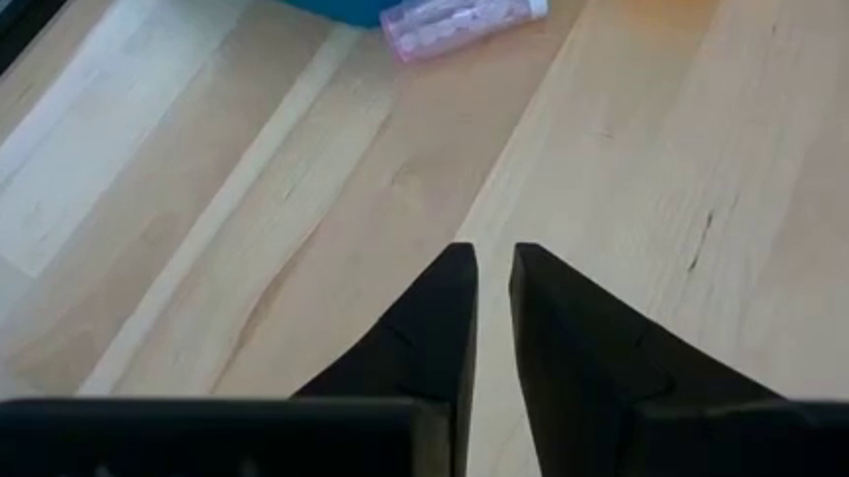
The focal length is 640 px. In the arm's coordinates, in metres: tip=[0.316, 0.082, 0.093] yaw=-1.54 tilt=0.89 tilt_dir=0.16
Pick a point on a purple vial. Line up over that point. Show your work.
Purple vial: pixel (467, 2)
Where the gripper would land: (518, 398)
Offset right in the picture ≈ -0.009 m
Offset up in the picture ≈ 0.140 m
Picture right, in the arm's axes = (cos(yaw), sin(yaw)) = (cos(-1.54), sin(-1.54)) = (0.031, -1.000)
Picture up, in the arm's axes = (-sin(yaw), cos(yaw)) = (1.000, 0.031)
Move = offset right · picture right + offset up · picture up = -0.009 · (0.031, -1.000) + 0.140 · (1.000, 0.031) = (0.140, 0.013) m
Goal = tip + move = (0.316, 0.082) + (0.140, 0.013) = (0.456, 0.095) m
Distance to move = √(0.140² + 0.013²) = 0.141 m
Already lined up (within 0.02 m)? 0.141 ≥ 0.02, so no
